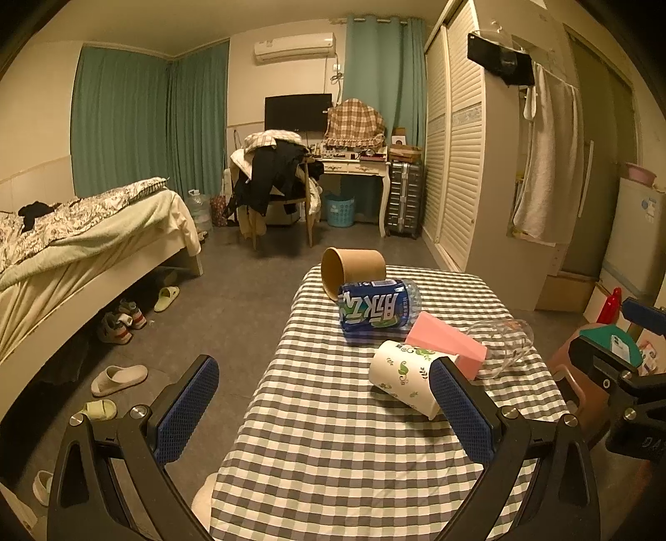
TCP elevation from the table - 0.14 m
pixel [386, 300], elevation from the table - 0.06 m
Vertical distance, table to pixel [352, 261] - 0.07 m
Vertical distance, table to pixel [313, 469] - 0.00 m
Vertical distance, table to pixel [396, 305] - 0.05 m
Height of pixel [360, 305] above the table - 0.05 m
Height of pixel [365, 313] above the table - 0.04 m
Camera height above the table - 0.23 m
